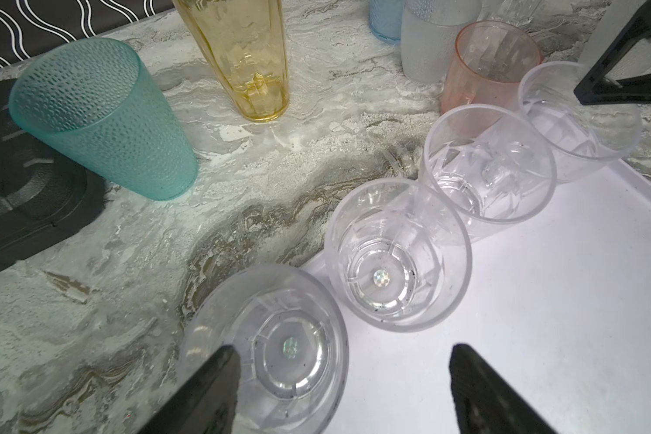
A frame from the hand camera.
<question>Does the tray @ (x=615, y=310) appear to the left or to the right of the teal tumbler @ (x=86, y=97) in the frame?</question>
<answer>right</answer>
<question>To end up at the tray @ (x=615, y=310), should the black case @ (x=16, y=197) be nudged left or right?</question>
<answer>right</answer>
<question>Does forward motion of 0.055 metres put the gripper's fingertips on the near side of the point level with the tray @ (x=615, y=310)? (yes/no)</question>
<answer>Yes.</answer>
<question>quick one: in the image, would the tray @ (x=615, y=310) go down or up to get to the teal tumbler?</question>
<answer>up</answer>
<question>Tell me whether the black case @ (x=16, y=197) needs to go down or up in the image to reach the teal tumbler.</question>
<answer>up</answer>
